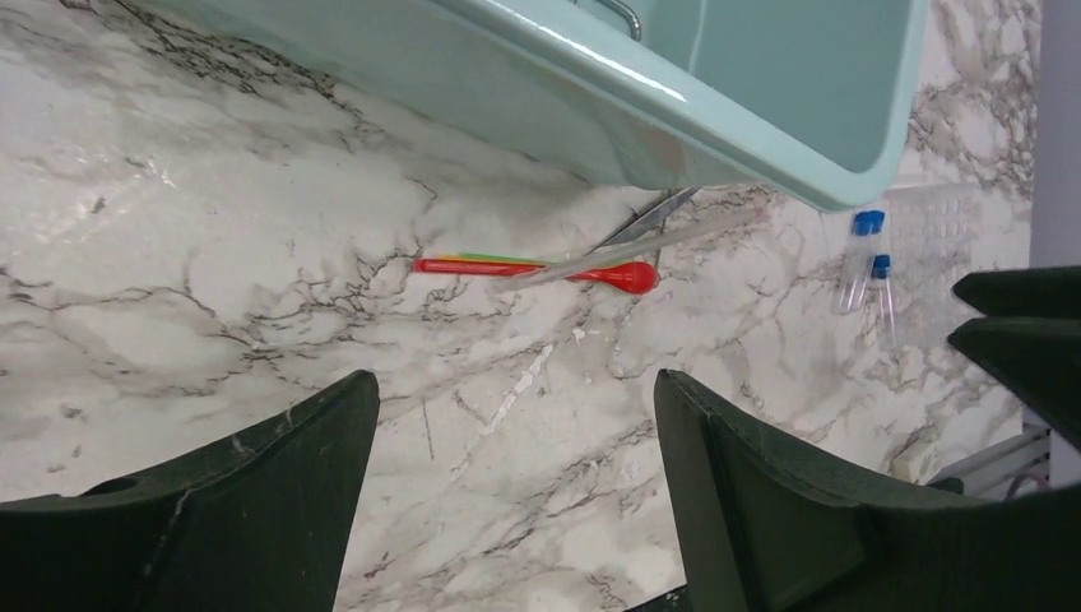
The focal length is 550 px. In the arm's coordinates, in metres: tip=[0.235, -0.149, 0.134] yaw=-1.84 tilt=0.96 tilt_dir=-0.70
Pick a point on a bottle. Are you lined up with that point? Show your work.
Bottle: at (880, 267)
Going straight down, the gripper lands at: (388, 346)
Offset right in the picture ~ 0.392 m
Offset up in the picture ~ 0.046 m
Picture right, in the arm's axes = (cos(yaw), sin(yaw)) = (cos(-1.84), sin(-1.84)) = (-0.266, -0.964)
Picture up, in the arm's axes = (-sin(yaw), cos(yaw)) = (0.964, -0.266)
Move = offset right * picture right + offset up * picture up = 0.392 * (-0.266, -0.964) + 0.046 * (0.964, -0.266) = (-0.060, -0.390) m
Goal = tip + move = (0.235, -0.149) + (-0.060, -0.390) = (0.175, -0.539) m
Length of the move = sqrt((-0.060)**2 + (-0.390)**2) = 0.395 m
Lined up (within 0.02 m)? 0.395 >= 0.02, so no
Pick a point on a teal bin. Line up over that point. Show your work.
Teal bin: at (654, 94)
Going straight down, the gripper lands at: (388, 346)
Offset right in the picture ~ 0.027 m
Offset up in the picture ~ 0.075 m
Picture right, in the arm's axes = (cos(yaw), sin(yaw)) = (cos(-1.84), sin(-1.84)) = (-0.266, -0.964)
Picture up, in the arm's axes = (-sin(yaw), cos(yaw)) = (0.964, -0.266)
Move = offset right * picture right + offset up * picture up = 0.027 * (-0.266, -0.964) + 0.075 * (0.964, -0.266) = (0.065, -0.046) m
Goal = tip + move = (0.235, -0.149) + (0.065, -0.046) = (0.300, -0.195) m
Length of the move = sqrt(0.065**2 + (-0.046)**2) = 0.080 m
Lined up before moving (within 0.02 m)? 0.080 >= 0.02, so no
